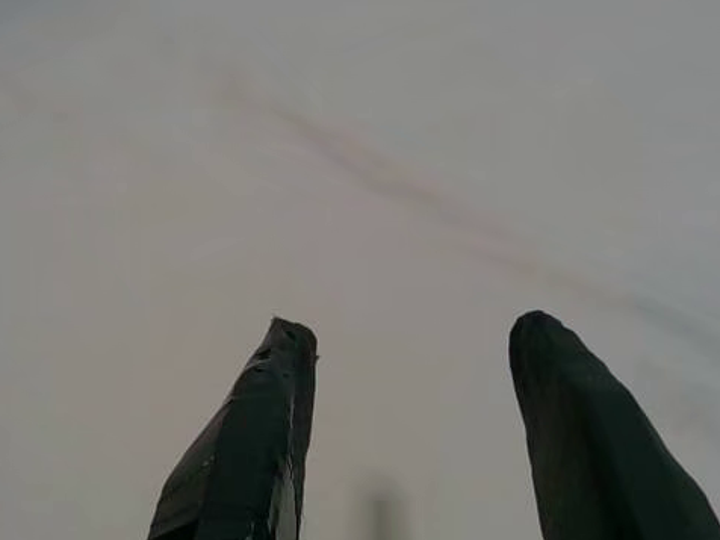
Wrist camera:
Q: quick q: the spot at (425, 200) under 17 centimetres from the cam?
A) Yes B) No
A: B) No
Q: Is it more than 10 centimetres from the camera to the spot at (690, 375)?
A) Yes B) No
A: A) Yes
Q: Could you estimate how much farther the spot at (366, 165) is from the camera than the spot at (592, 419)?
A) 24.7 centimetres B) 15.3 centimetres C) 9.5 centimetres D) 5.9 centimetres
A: A) 24.7 centimetres
